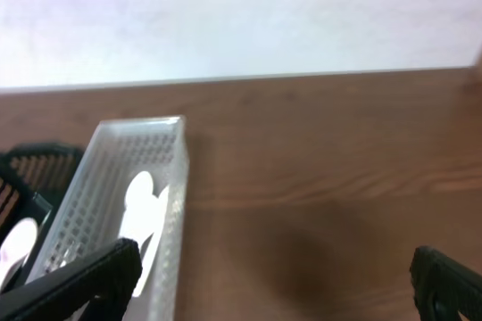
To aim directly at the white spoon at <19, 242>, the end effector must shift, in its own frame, down.
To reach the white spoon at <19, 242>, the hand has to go left.
